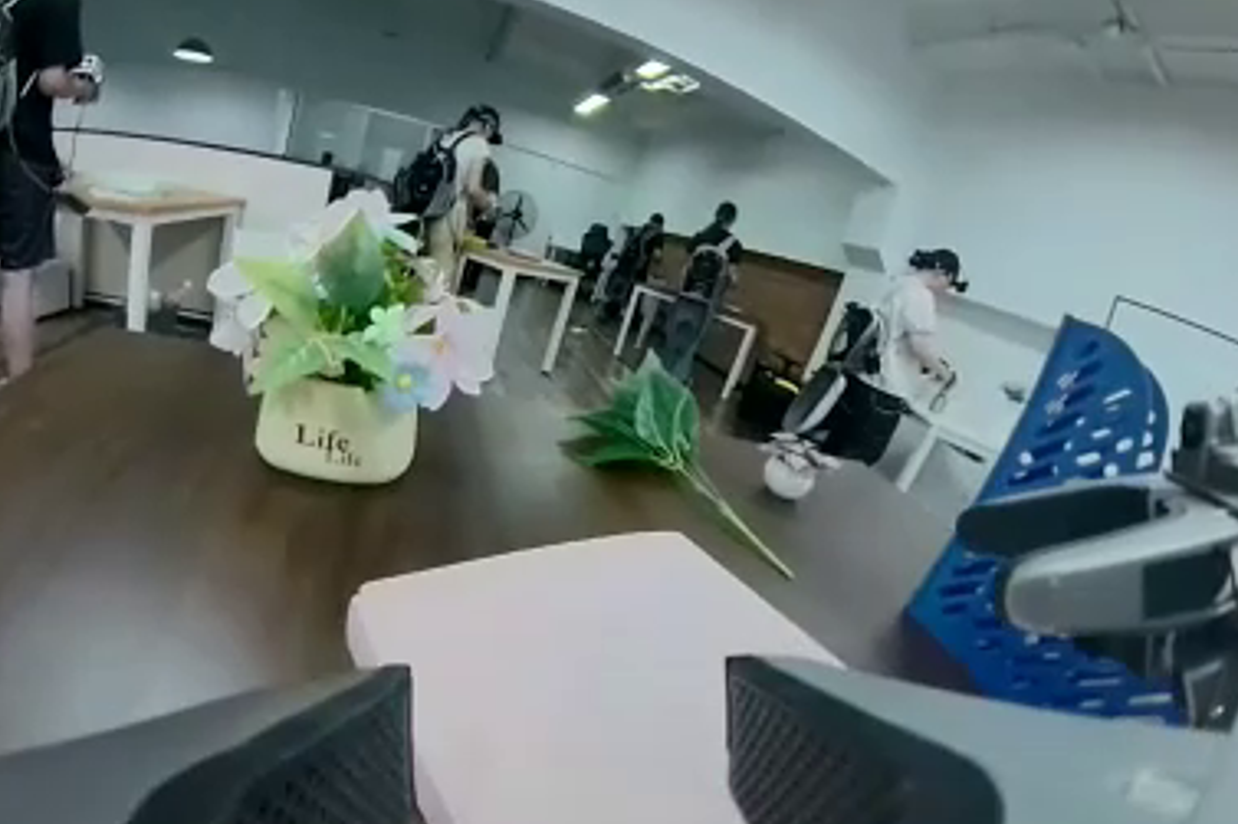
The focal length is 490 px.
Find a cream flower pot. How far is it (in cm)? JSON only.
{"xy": [326, 431], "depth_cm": 32.7}
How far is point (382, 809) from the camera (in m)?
0.075
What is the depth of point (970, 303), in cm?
248.1
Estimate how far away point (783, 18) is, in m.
2.294
